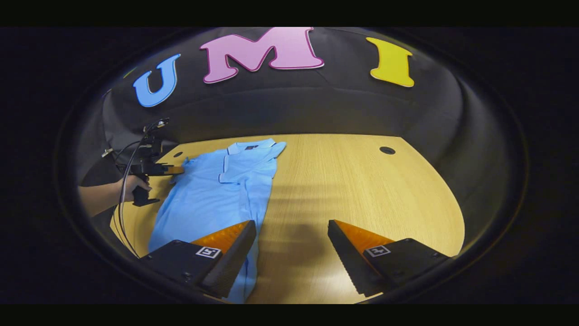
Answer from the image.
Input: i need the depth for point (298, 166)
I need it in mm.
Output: 373 millimeters
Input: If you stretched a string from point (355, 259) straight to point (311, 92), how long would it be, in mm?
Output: 479 millimeters
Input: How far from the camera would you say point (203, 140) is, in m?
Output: 0.616 meters
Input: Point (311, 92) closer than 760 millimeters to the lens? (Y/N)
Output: Y
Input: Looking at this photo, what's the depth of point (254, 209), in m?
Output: 0.269 meters
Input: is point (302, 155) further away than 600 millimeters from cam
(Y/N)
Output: N
